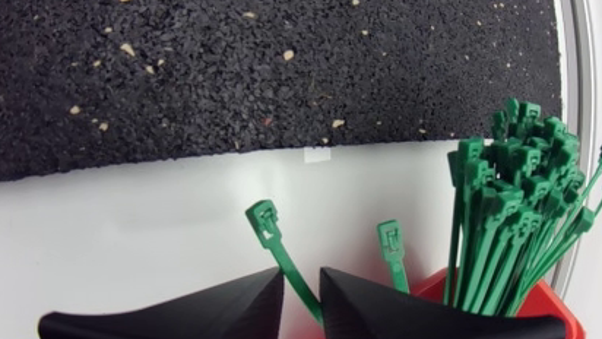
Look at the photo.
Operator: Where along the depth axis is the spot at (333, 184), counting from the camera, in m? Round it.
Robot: 0.17 m
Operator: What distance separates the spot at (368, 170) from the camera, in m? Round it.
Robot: 0.18 m
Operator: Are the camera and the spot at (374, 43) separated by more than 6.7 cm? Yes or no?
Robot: yes
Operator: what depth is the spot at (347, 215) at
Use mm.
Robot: 175 mm
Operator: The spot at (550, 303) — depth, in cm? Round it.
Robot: 14 cm
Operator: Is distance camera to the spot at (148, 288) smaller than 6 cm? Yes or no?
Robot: no
